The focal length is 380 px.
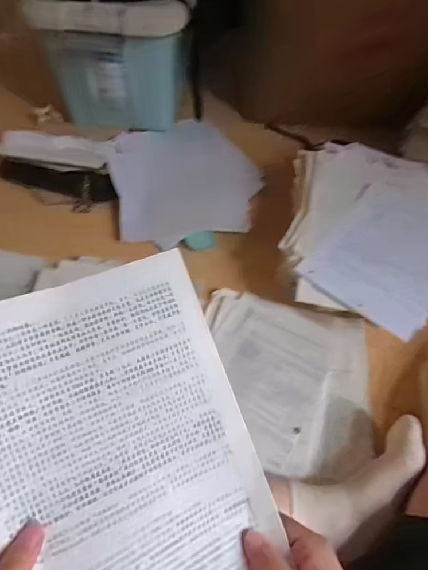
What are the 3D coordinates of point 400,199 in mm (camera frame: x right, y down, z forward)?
(326, -149, 667)

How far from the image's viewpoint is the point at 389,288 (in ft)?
1.93

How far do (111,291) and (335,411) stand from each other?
42.9 cm

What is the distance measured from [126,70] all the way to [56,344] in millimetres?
753

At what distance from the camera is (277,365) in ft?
2.02

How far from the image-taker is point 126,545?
0.869 feet

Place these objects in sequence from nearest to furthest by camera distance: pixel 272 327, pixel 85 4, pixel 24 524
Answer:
pixel 24 524 → pixel 272 327 → pixel 85 4

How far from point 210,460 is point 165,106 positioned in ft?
2.76

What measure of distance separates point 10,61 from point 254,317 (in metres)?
1.14

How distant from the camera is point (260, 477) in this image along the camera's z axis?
11.64 inches

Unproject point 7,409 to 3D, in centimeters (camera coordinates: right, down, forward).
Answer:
(-14.1, 8.5, 25.8)

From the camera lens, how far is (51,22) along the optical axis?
730 mm

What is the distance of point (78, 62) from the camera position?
799mm

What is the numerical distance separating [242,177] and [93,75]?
390 mm

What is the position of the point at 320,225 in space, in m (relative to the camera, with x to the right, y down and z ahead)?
(0.184, -0.103, 0.657)

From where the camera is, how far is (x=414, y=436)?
0.50 metres

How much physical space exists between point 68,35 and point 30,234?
1.321 feet

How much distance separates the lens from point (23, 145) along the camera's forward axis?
76.0 centimetres

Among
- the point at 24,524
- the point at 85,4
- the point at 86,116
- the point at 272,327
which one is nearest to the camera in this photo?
the point at 24,524

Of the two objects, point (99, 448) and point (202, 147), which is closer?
point (99, 448)

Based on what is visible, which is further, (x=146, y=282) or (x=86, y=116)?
(x=86, y=116)

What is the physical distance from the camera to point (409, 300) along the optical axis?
58.8 cm

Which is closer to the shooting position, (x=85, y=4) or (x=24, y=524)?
(x=24, y=524)
